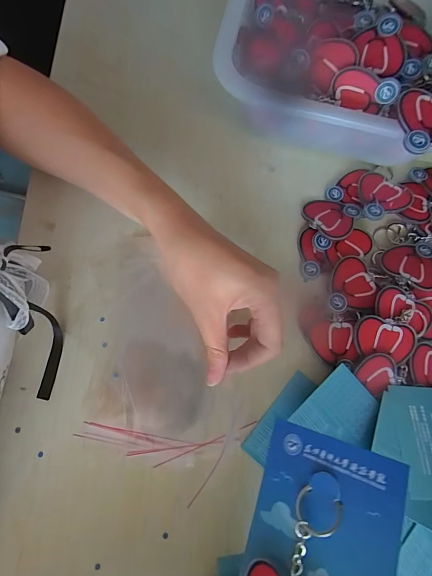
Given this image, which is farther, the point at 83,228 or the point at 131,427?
the point at 83,228

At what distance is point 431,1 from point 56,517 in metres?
0.755

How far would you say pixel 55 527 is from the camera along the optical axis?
24.3cm

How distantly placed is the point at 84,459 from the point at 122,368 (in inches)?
2.89

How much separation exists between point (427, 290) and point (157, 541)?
0.989ft

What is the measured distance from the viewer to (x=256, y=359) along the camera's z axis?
0.229 m

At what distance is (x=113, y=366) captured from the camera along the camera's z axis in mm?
278

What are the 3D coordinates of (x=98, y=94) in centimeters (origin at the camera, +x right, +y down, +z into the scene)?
(-13.2, -21.8, 36.8)

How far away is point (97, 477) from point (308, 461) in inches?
6.45

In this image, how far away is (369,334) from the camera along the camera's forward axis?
0.914 ft

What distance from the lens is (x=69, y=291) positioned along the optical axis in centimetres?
29.4

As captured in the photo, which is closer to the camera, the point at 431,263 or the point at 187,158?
the point at 431,263

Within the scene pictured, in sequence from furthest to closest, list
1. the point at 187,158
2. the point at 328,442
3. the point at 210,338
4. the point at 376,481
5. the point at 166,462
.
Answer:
the point at 187,158 → the point at 166,462 → the point at 210,338 → the point at 328,442 → the point at 376,481

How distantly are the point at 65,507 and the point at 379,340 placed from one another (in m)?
0.282

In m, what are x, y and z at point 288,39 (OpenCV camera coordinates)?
(0.064, -0.218, 0.288)

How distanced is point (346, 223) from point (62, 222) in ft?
0.878

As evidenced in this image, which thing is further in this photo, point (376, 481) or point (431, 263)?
point (431, 263)

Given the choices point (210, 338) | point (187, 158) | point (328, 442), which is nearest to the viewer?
point (328, 442)

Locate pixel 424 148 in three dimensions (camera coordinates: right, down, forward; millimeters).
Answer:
(159, -106, 249)

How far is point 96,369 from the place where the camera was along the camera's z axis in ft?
0.906

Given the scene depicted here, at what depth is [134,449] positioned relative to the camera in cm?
26.0

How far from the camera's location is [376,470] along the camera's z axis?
172mm

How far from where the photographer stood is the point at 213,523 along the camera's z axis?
25.0 centimetres
